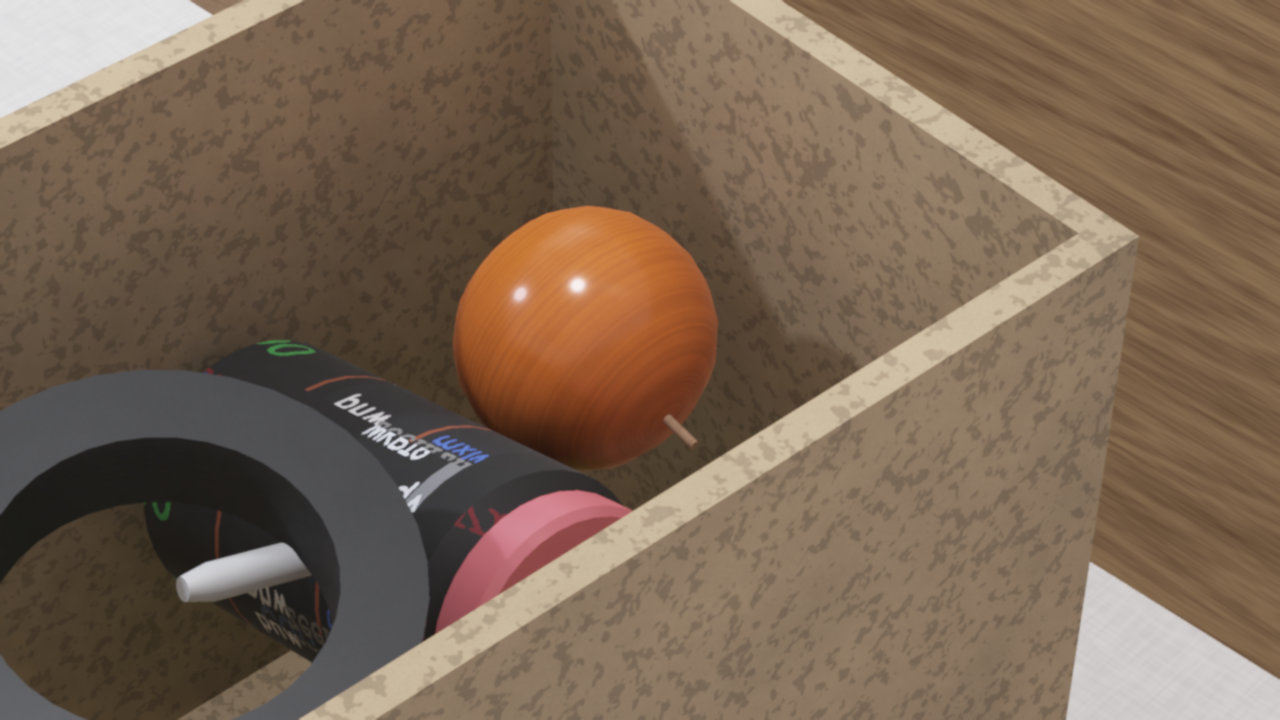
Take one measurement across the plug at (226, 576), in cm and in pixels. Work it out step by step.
Real span ≈ 2.9 cm
Edges: (177, 590), (298, 558)
Span in the image = √((298 - 177)² + (590 - 558)²) = 125 px
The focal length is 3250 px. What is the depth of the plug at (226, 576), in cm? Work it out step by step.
Depth = focal length × real span / span in the image = 3250 × 2.9 / 125 = 75.4 cm
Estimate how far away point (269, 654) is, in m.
0.91
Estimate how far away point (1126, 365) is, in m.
1.34
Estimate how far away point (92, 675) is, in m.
0.86
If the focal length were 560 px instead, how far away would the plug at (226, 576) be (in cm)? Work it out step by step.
Depth = focal length × real span / span in the image = 560 × 2.9 / 125 = 13.0 cm
